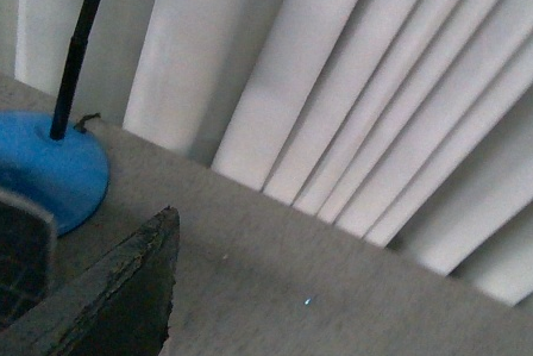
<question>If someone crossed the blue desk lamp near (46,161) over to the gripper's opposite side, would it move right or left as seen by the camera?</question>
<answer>Right.</answer>
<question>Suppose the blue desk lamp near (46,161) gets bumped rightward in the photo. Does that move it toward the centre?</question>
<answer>Yes.</answer>
